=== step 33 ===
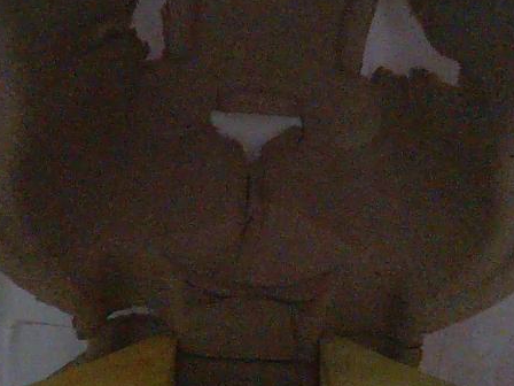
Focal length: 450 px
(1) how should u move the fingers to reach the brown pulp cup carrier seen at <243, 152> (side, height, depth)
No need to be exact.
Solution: 1 mm to the left, 33 mm up, 35 mm forward
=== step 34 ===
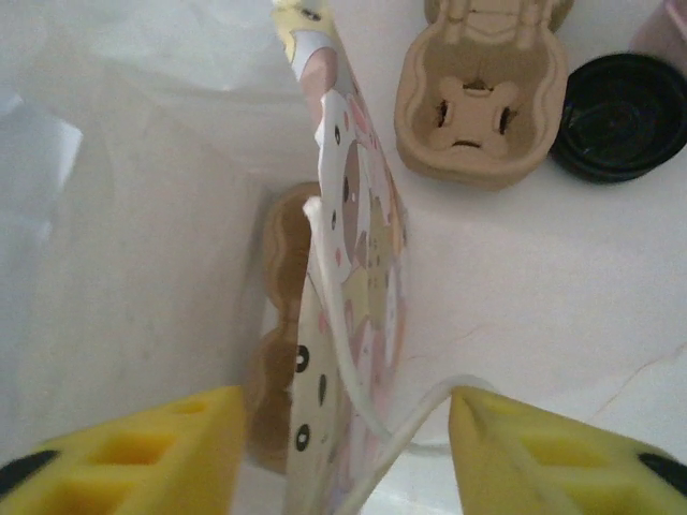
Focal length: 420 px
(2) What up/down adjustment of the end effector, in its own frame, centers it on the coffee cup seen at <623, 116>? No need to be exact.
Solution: 27 mm up
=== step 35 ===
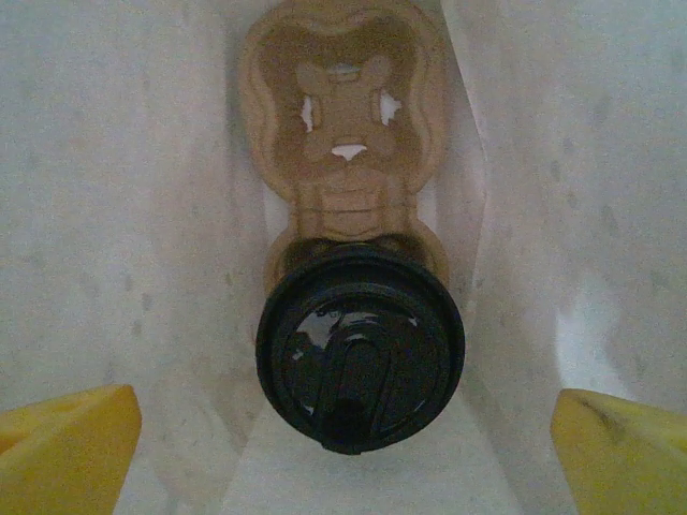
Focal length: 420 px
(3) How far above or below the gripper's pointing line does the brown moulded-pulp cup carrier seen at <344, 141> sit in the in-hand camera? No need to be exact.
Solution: 22 mm up
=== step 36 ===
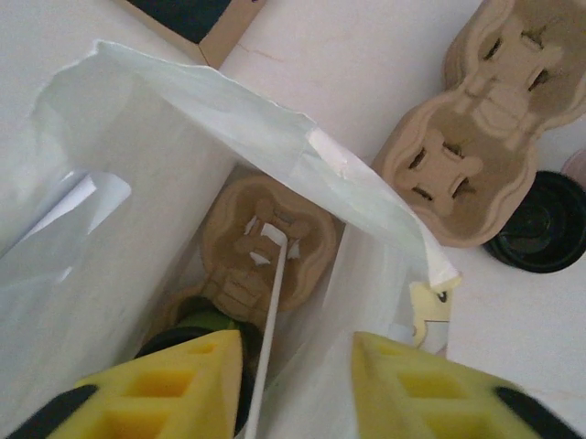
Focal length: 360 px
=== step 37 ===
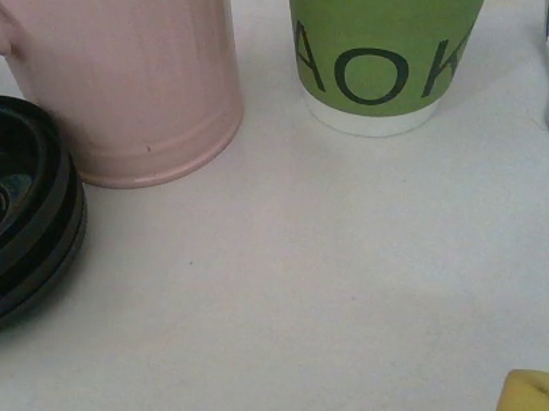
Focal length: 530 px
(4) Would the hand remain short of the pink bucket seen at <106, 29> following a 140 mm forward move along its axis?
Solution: nope
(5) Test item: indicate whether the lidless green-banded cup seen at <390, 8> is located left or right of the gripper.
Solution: right
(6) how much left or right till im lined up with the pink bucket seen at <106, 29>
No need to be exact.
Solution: 41 mm to the left
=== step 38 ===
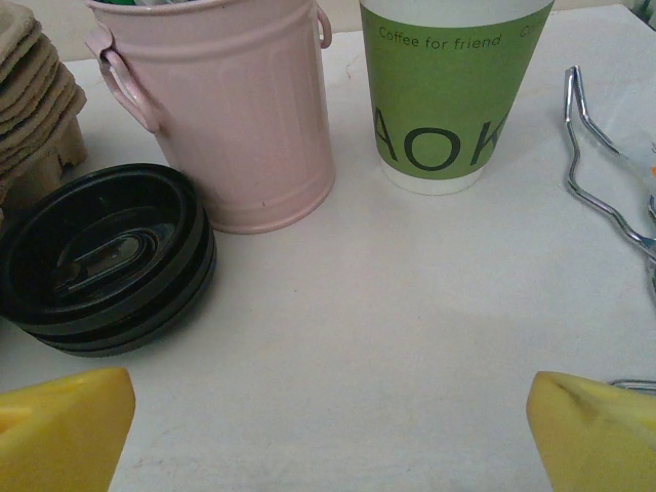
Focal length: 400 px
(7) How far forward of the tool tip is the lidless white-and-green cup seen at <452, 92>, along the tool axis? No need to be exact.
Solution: about 112 mm
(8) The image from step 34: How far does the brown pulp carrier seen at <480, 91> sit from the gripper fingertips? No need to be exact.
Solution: about 289 mm
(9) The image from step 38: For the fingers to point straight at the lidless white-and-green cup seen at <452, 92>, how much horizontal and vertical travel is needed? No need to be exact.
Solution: 51 mm to the right, 54 mm up
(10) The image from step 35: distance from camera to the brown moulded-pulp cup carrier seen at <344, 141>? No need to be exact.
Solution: about 250 mm
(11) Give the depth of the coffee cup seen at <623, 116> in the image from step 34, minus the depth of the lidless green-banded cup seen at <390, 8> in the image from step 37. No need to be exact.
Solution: 135 mm
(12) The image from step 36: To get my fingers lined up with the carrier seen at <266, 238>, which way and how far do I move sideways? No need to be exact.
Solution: 26 mm to the left
